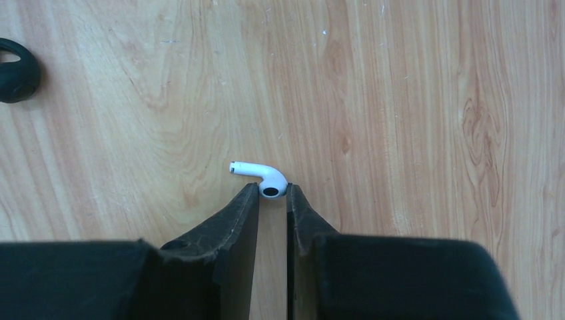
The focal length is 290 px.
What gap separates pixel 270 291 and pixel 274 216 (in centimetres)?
4.4

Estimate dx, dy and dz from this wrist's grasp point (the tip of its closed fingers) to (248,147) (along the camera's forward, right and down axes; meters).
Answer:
(0.000, -0.011, -0.024)

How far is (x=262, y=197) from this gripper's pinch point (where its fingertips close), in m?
0.007

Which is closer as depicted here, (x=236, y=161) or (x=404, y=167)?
(x=236, y=161)

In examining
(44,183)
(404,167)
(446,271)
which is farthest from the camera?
(404,167)

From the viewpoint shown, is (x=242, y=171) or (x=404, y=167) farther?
(x=404, y=167)

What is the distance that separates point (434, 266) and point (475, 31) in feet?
0.703

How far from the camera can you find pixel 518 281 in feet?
0.743

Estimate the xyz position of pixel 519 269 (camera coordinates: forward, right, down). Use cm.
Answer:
(22.5, 19.1, 8.8)

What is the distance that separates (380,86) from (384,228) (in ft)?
0.290

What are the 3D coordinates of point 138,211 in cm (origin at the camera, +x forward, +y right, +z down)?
(13.7, -6.8, 2.5)

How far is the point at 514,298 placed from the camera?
227 mm

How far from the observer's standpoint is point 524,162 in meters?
0.214

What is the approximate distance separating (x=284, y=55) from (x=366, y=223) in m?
0.111

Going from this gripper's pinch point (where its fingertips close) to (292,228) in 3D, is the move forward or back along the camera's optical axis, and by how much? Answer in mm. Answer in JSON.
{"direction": "back", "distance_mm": 58}

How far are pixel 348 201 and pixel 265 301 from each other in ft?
0.246

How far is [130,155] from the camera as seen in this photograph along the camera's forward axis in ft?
0.437

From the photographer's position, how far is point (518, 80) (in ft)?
0.666

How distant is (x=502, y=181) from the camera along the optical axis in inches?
8.22

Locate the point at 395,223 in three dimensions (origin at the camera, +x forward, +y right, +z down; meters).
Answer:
(0.184, 0.075, 0.042)

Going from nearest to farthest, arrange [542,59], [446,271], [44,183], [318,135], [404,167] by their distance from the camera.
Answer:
1. [446,271]
2. [44,183]
3. [318,135]
4. [404,167]
5. [542,59]

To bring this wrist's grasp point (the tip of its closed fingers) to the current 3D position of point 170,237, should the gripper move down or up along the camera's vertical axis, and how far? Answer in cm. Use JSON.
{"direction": "down", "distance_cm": 2.2}

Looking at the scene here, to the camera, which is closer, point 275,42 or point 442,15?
point 275,42

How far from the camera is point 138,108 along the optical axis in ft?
0.434

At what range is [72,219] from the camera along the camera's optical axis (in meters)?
0.129

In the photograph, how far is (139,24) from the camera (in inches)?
5.07

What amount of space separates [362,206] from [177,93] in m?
0.122
